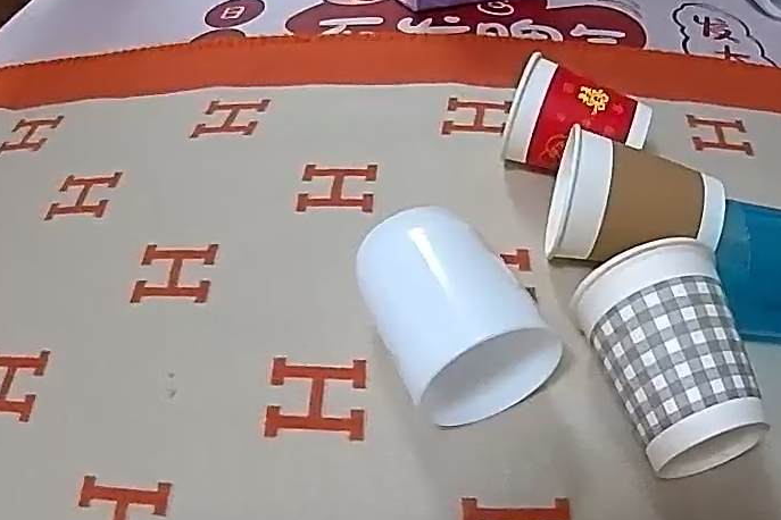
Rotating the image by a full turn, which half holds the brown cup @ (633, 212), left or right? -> right
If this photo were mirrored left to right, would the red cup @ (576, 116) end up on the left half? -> yes
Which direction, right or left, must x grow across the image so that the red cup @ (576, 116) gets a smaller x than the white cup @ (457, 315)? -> left
